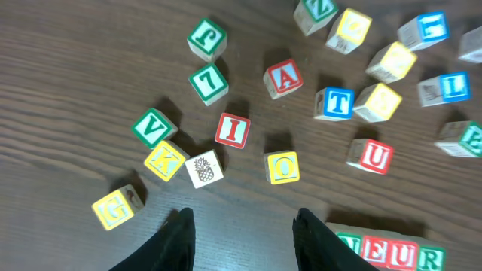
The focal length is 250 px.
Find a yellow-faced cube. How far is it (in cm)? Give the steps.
Position in the image: (282, 168)
Endpoints: (279, 151), (284, 182)
Span in pixels = sqrt((284 - 279)^2 + (182 - 151)^2) = 31 px
True span: about 3.2 cm
Depth = focal length * true span / span in pixels = 250 * 3.2 / 31 = 25.8 cm
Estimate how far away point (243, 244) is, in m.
0.272
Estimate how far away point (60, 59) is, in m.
0.264
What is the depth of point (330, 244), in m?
0.065
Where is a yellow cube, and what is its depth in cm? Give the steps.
Position in the image: (377, 102)
Endpoints: (362, 93), (392, 113)
Span in pixels = sqrt((392 - 362)^2 + (113 - 93)^2) = 36 px
True span: about 3.8 cm
Depth = focal length * true span / span in pixels = 250 * 3.8 / 36 = 26.4 cm
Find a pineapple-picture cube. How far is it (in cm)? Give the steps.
Position in the image: (203, 165)
Endpoints: (190, 175), (219, 163)
Span in pixels = sqrt((219 - 190)^2 + (175 - 163)^2) = 31 px
True span: about 3.1 cm
Depth = focal length * true span / span in pixels = 250 * 3.1 / 31 = 25.0 cm
